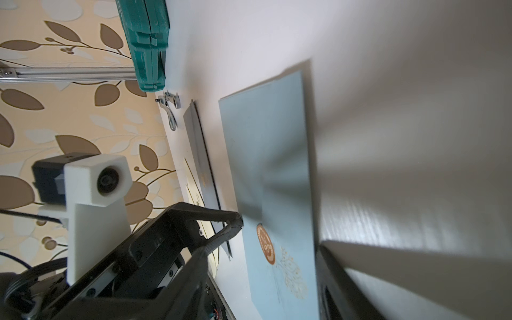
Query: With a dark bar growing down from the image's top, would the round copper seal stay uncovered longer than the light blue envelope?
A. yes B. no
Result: A
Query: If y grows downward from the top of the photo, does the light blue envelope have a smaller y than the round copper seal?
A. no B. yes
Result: B
